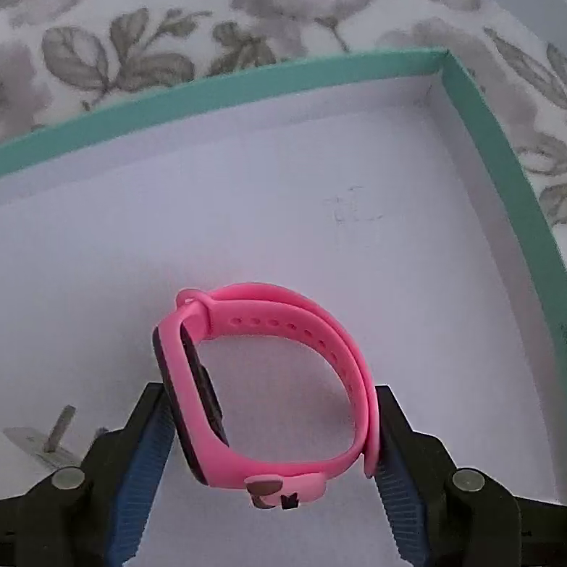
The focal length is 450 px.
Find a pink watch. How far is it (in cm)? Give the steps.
Pixel: (245, 307)
Edges: (173, 416), (365, 363)
Apparent span = √((365 - 173)² + (416 - 363)²) = 199 px
Actual span ≈ 4.8 cm
Depth = focal length × actual span / apparent span = 450 × 4.8 / 199 = 10.9 cm
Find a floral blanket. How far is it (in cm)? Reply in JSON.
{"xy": [80, 6], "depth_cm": 18.0}
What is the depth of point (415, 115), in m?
0.155
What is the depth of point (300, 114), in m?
0.150
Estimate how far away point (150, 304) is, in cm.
13.7
